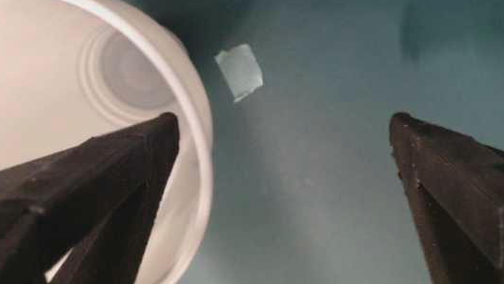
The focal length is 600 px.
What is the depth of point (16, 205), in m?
0.07
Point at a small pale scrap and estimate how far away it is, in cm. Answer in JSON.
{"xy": [239, 72], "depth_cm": 19.2}
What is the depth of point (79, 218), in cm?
7.6
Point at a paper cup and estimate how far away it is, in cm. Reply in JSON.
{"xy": [48, 121], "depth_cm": 17.7}
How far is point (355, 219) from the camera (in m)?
0.20
